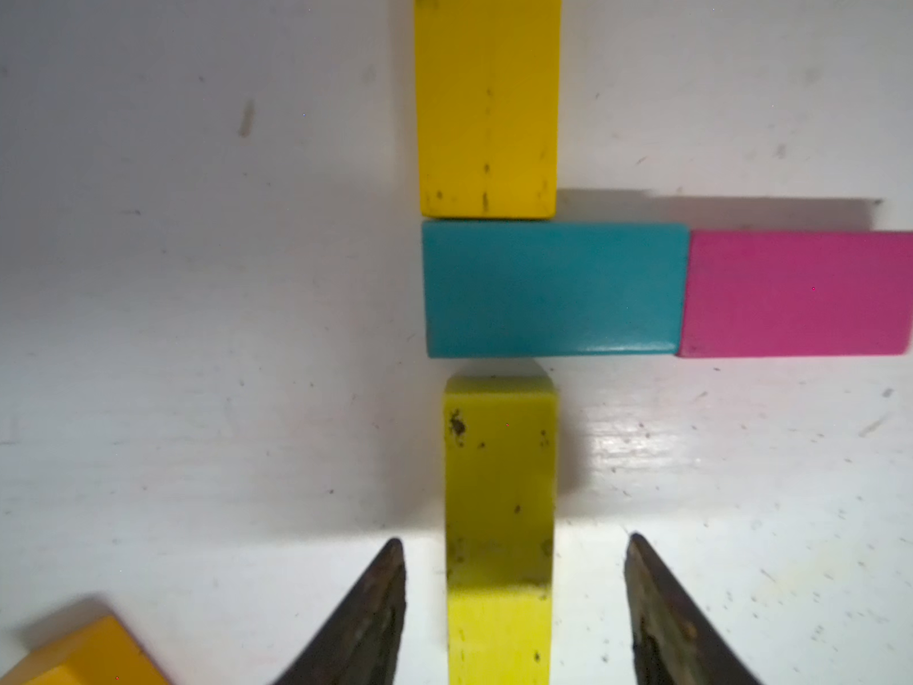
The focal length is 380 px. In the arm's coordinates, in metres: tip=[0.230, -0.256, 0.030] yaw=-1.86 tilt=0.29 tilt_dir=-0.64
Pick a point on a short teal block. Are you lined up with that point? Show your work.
Short teal block: at (553, 290)
Spot straight below the gripper: (510, 545)
Offset right in the picture ≈ 0.010 m
Offset up in the picture ≈ 0.060 m
Picture right, in the arm's axes = (cos(yaw), sin(yaw)) = (cos(-1.86), sin(-1.86)) = (-0.285, -0.958)
Picture up, in the arm's axes = (-sin(yaw), cos(yaw)) = (0.958, -0.285)
Move = offset right * picture right + offset up * picture up = 0.010 * (-0.285, -0.958) + 0.060 * (0.958, -0.285) = (0.055, -0.027) m
Target = tip + move = (0.230, -0.256) + (0.055, -0.027) = (0.285, -0.283) m
Distance to move = sqrt(0.055^2 + (-0.027)^2) = 0.061 m
Lined up (within 0.02 m)? 0.061 >= 0.02, so no
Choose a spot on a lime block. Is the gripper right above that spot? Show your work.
Lime block: at (499, 462)
Spot straight below the gripper: (510, 545)
Offset right in the picture ≈ -0.003 m
Offset up in the picture ≈ 0.021 m
Picture right, in the arm's axes = (cos(yaw), sin(yaw)) = (cos(-1.86), sin(-1.86)) = (-0.285, -0.958)
Picture up, in the arm's axes = (-sin(yaw), cos(yaw)) = (0.958, -0.285)
Move = offset right * picture right + offset up * picture up = -0.003 * (-0.285, -0.958) + 0.021 * (0.958, -0.285) = (0.021, -0.003) m
Target = tip + move = (0.230, -0.256) + (0.021, -0.003) = (0.251, -0.259) m
Distance to move = sqrt(0.021^2 + (-0.003)^2) = 0.021 m
Lined up (within 0.02 m)? 0.021 >= 0.02, so no
